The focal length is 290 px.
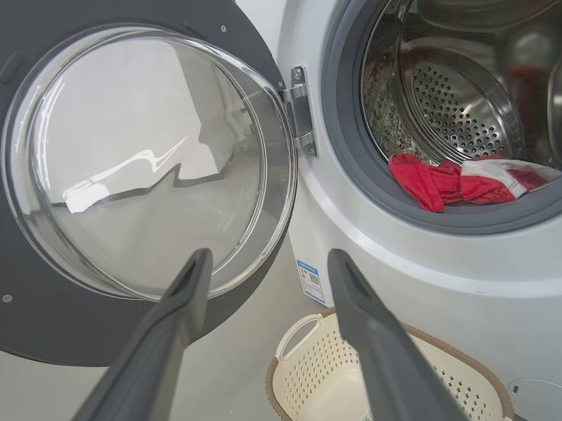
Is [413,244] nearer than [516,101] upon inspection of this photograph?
Yes

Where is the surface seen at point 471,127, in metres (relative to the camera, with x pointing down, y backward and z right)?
(-0.171, -0.611, 0.393)

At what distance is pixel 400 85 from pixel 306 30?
34.8 centimetres

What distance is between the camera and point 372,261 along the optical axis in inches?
19.26

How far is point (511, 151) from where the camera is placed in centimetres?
58.1

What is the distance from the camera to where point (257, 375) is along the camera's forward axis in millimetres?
560

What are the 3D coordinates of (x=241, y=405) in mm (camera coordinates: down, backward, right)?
(353, -511, -70)

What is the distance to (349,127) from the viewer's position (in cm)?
45.3

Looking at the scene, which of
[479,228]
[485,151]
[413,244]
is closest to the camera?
[479,228]

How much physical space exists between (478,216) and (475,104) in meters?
0.36

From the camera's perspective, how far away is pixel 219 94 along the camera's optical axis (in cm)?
37.2

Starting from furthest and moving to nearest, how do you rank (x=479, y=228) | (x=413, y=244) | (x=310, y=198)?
(x=310, y=198)
(x=413, y=244)
(x=479, y=228)

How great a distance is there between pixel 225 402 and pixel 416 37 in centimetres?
79.5

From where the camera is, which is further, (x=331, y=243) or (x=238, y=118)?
(x=331, y=243)

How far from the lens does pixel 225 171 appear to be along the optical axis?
0.41m

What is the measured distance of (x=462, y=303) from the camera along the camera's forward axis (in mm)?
401

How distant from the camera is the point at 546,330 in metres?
0.34

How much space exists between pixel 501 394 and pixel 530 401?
3.35 inches

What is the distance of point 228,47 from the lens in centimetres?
36.7

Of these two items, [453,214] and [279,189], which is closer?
[453,214]

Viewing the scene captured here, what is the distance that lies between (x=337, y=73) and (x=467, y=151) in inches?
15.69

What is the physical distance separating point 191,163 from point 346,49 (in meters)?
0.25

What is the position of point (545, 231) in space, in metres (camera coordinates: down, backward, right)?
(0.022, -0.312, 0.278)
